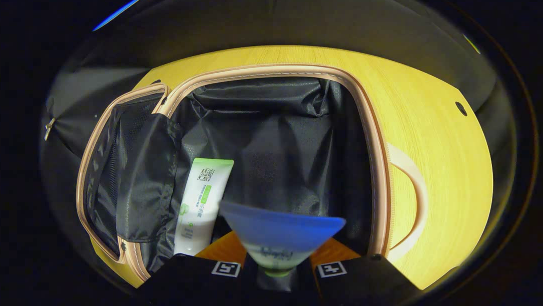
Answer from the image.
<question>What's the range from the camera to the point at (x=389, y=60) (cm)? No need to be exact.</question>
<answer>I'd say 26 centimetres.</answer>
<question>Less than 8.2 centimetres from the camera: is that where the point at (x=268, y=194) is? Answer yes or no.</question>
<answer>No</answer>
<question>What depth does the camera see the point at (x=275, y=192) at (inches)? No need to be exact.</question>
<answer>I'd say 6 inches.</answer>
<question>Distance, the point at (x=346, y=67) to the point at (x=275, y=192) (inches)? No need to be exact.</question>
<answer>Estimated: 11 inches.</answer>
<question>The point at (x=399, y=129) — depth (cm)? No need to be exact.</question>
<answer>It's roughly 18 centimetres from the lens.</answer>
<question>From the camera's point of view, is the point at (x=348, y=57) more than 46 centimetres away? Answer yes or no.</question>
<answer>No</answer>
